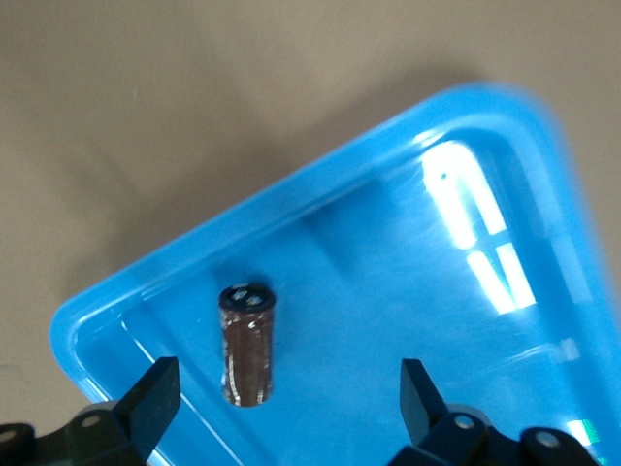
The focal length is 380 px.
> How far past the fingertips, in the pointing direction, is the electrolytic capacitor at (246, 303) (inches)? Digits only.
1.0
> Say the move that gets the fingers lined up with the electrolytic capacitor at (246, 303). Give it in inches.
0.9 left and 1.1 up
